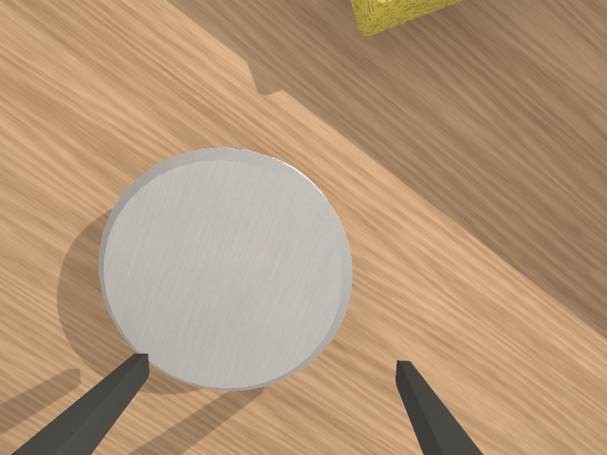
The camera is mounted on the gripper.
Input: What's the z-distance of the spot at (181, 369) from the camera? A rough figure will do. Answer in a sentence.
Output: The spot at (181, 369) sits about 115 mm away.
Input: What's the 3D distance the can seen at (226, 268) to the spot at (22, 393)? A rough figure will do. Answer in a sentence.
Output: It's about 131 mm.
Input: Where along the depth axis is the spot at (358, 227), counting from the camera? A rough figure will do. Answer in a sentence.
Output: It's roughly 142 mm from the lens.
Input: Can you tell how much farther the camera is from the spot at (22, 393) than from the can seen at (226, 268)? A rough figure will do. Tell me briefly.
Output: Roughly 47 mm farther from the camera.
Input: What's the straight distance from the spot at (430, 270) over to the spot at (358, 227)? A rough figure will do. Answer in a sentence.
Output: They're about 36 mm apart.
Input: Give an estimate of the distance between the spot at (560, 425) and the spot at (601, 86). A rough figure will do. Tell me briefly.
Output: Looks like 150 mm.
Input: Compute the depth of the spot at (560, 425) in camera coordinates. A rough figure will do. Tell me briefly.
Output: Roughly 158 mm.
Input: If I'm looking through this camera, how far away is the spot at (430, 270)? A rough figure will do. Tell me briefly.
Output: 145 mm.
